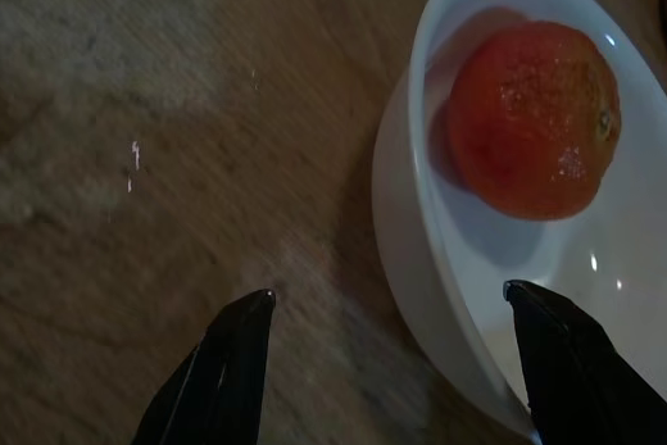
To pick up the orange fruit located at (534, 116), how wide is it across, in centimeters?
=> 5.3 centimeters or so.
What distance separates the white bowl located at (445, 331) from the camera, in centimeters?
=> The camera is 11.1 centimeters from the white bowl located at (445, 331).
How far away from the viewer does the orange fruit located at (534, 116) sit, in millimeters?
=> It's 145 millimeters away.
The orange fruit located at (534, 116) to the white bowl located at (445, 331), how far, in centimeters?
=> My estimate is 7.0 centimeters.
